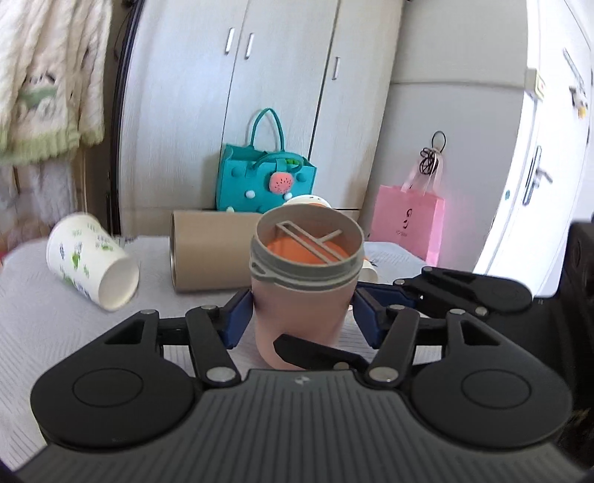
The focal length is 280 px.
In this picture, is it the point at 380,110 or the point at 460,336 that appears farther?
the point at 380,110

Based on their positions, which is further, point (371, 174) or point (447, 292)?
point (371, 174)

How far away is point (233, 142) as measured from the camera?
2.946 feet

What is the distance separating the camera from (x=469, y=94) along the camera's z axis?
2.486 ft

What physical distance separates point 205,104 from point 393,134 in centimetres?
79.0

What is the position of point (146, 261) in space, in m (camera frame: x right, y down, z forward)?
(-0.170, 0.036, 0.271)

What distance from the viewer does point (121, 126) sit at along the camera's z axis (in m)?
0.700

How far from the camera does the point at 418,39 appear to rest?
0.924 m

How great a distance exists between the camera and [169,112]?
0.756 metres

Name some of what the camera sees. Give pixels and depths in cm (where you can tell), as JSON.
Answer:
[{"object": "tan cylinder", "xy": [211, 253], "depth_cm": 22.8}, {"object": "white cloth-covered table", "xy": [44, 327]}, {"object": "teal bag", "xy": [261, 178], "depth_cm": 78.6}, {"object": "pink cup", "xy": [300, 316], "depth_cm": 12.8}, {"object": "white paper cup", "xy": [91, 256], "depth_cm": 17.6}]

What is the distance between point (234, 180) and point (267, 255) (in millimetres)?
680

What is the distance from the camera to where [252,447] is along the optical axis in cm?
3.8

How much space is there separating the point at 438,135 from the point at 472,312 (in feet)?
3.191

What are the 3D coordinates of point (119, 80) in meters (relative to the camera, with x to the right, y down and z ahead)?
(-0.649, -0.530, 0.731)

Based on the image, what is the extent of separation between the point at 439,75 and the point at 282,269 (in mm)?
1113

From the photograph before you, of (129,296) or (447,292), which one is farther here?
(129,296)

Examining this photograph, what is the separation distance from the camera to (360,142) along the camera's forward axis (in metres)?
1.147

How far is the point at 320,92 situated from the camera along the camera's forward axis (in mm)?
963
